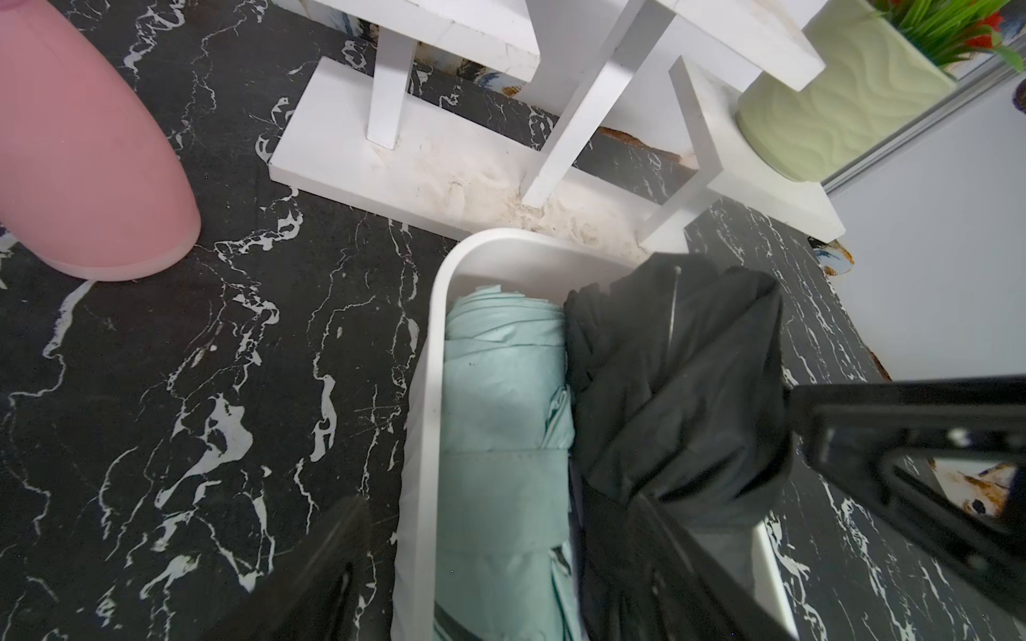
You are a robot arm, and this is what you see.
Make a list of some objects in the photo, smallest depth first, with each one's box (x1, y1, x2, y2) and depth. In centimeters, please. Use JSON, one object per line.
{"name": "light green flower pot", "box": [736, 0, 955, 182], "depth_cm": 23.5}
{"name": "white wooden shelf", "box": [638, 59, 844, 251], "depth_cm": 26.6}
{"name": "white wooden shelf", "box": [269, 58, 658, 263], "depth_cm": 35.0}

